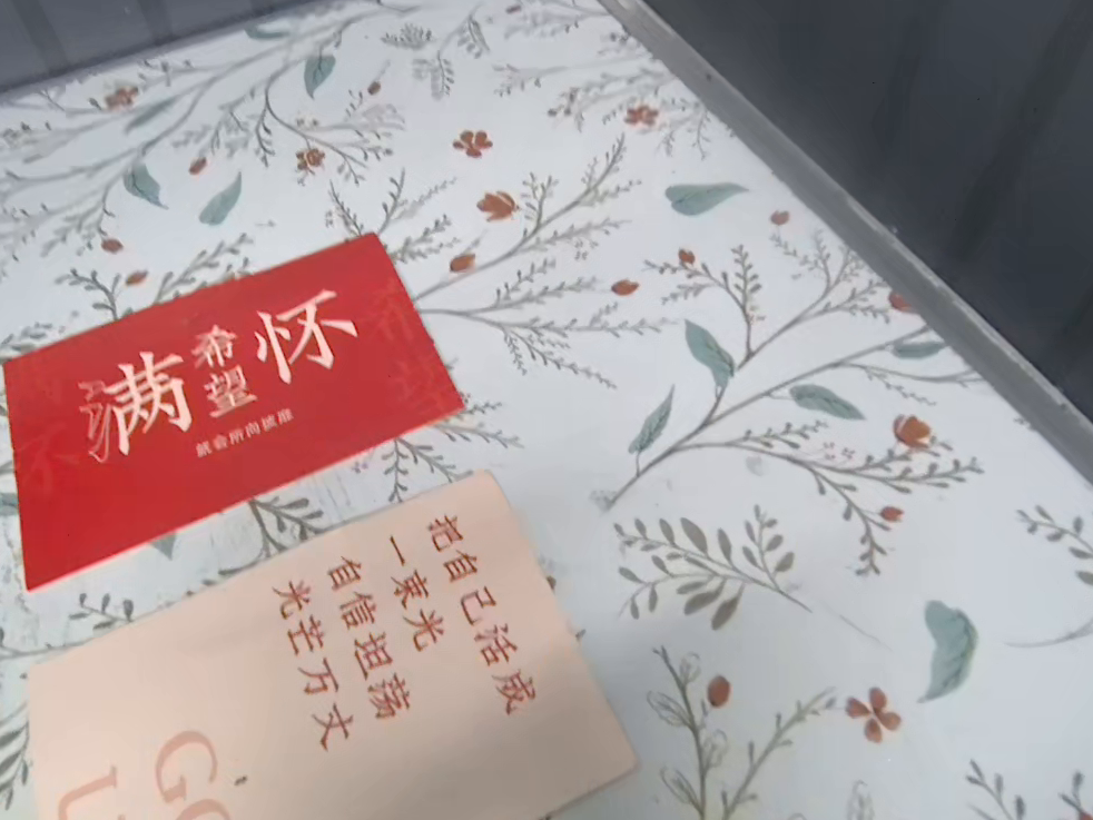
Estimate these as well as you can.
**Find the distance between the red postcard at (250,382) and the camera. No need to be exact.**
Approx. 0.26 m

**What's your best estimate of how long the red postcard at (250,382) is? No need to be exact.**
Approx. 0.14 m

